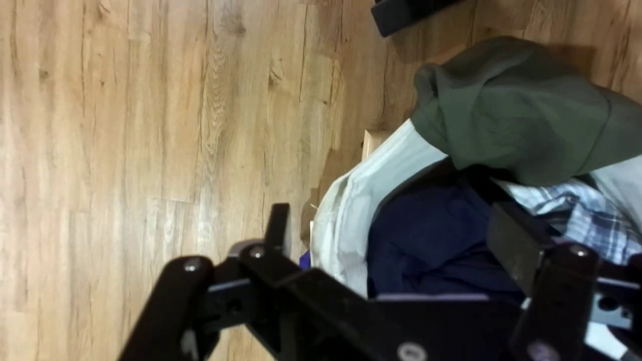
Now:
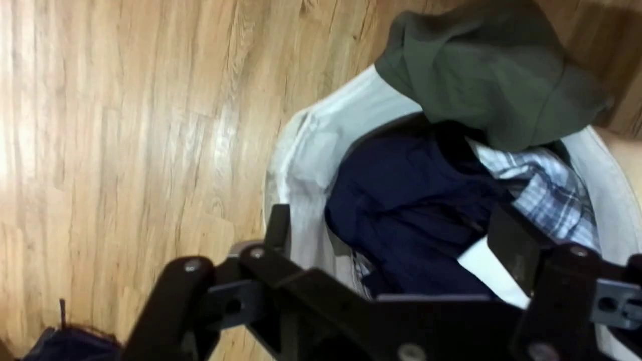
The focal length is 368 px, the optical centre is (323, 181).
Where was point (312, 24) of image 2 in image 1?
[282, 95]
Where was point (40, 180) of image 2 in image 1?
[0, 305]
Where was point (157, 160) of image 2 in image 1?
[134, 257]
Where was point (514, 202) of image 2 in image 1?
[565, 236]
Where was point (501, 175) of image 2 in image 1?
[539, 211]
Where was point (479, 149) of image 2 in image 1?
[511, 188]
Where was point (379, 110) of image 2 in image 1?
[408, 164]
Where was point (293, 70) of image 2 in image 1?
[269, 143]
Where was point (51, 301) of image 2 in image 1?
out of view
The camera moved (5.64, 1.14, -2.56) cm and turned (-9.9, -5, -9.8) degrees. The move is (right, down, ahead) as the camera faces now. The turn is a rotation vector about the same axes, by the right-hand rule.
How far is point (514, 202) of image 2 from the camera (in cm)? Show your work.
Match in image 1: (565, 236)
Lens distortion: small
With the camera's turn undone = (565, 236) rotated by (9.9, 5, 9.8) degrees = (600, 218)
Shift in x = 600 − 514 = 86 px
Pixels from centre = 600 − 323 = 277 px
Depth = (focal length × move right − pixels from centre × move ahead) / shift = (368 × 5.64 − 277 × (-2.56)) / 86 = (2075.52 − (-709.12)) / 86 = 2784.64 / 86 = 32.4 cm
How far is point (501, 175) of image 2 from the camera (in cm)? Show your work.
Match in image 1: (539, 211)
Lens distortion: small
With the camera's turn undone = (539, 211) rotated by (9.9, 5, 9.8) degrees = (579, 188)
Shift in x = 579 − 501 = 78 px
Pixels from centre = 579 − 323 = 256 px
Depth = (focal length × move right − pixels from centre × move ahead) / shift = (368 × 5.64 − 256 × (-2.56)) / 78 = (2075.52 − (-655.36)) / 78 = 2730.88 / 78 = 35.0 cm
